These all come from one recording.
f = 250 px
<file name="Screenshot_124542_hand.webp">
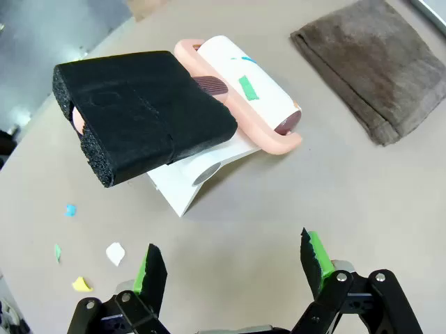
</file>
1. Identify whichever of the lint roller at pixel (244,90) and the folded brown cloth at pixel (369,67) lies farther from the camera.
folded brown cloth
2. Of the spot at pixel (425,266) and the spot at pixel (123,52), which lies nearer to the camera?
spot at pixel (425,266)
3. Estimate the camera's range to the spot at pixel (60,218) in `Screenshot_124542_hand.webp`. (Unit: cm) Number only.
26.3
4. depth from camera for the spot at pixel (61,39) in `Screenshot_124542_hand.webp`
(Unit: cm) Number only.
106.4
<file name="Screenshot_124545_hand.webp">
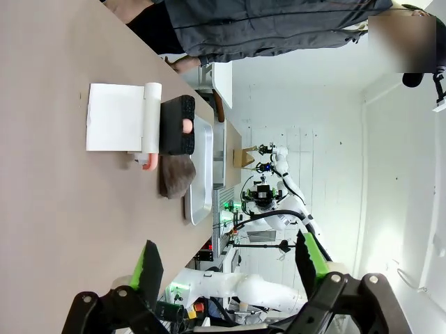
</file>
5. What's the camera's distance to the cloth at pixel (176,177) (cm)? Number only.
61.9
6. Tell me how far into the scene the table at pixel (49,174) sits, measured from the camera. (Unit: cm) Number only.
25.7
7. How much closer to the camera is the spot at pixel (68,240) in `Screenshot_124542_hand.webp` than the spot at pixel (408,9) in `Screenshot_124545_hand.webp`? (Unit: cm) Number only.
20.0
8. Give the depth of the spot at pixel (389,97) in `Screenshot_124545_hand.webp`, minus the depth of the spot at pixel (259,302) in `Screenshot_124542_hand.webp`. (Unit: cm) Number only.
239.1
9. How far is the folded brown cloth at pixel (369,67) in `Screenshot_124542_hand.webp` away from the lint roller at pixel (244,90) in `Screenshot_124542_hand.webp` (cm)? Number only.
16.2
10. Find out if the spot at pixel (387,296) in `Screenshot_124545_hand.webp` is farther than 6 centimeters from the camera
yes
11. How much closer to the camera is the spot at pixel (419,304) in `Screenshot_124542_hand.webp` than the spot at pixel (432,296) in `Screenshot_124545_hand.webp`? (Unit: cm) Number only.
141.0
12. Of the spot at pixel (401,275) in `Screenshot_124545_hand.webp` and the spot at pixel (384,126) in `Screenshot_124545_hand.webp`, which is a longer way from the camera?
spot at pixel (384,126) in `Screenshot_124545_hand.webp`
